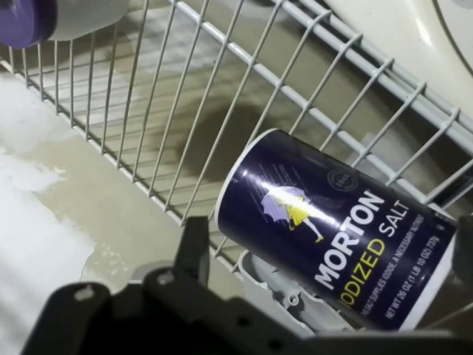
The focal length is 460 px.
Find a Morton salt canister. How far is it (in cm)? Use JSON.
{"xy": [359, 242], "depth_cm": 25.5}
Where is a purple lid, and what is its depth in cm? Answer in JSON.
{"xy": [14, 7], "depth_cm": 31.2}
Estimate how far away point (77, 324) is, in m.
0.097
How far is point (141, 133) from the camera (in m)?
0.463
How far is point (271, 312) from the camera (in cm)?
43.2
